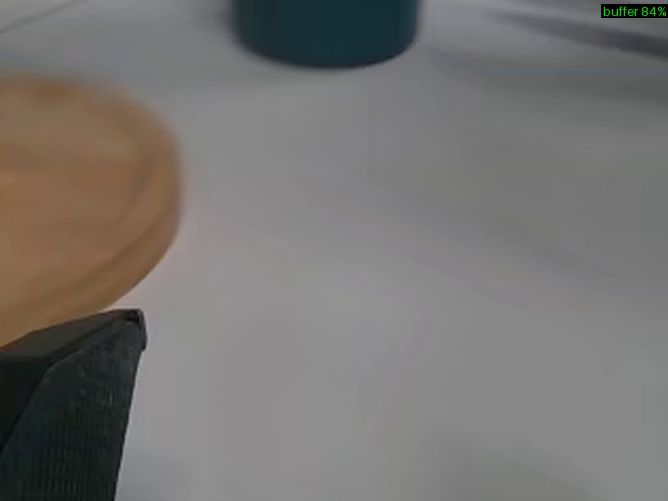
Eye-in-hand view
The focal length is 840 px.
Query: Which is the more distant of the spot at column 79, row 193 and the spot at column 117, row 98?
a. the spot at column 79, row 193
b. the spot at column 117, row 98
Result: b. the spot at column 117, row 98
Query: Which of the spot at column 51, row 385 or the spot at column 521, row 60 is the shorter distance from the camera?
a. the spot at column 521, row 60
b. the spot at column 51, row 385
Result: b. the spot at column 51, row 385
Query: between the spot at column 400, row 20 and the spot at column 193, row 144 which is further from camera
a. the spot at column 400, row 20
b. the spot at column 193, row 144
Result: a. the spot at column 400, row 20
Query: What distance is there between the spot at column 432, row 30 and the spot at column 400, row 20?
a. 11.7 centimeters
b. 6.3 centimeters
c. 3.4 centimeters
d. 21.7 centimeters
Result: c. 3.4 centimeters
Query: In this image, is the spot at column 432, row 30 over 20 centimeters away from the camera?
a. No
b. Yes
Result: b. Yes
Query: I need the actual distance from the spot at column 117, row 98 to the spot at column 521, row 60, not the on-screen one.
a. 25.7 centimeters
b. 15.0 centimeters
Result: b. 15.0 centimeters
